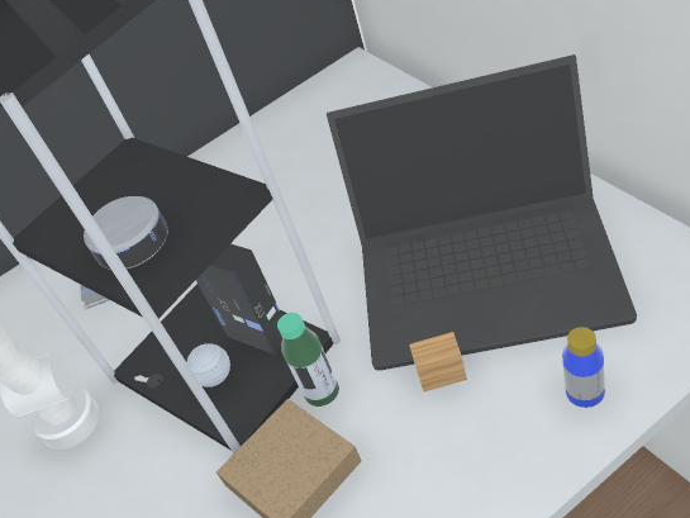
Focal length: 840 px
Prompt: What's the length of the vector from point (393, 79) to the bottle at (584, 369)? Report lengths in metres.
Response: 0.76

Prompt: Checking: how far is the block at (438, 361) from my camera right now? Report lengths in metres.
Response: 1.00

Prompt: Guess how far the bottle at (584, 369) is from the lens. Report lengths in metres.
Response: 0.92

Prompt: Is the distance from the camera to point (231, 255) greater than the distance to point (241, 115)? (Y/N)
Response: Y

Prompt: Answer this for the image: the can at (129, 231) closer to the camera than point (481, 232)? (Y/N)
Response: Y

